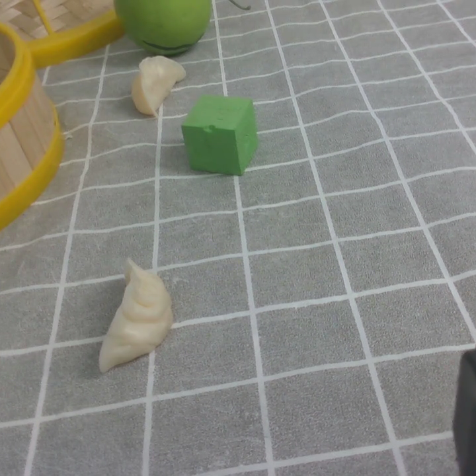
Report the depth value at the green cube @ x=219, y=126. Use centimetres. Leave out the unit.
34.6
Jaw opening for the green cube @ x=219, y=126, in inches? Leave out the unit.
1.8
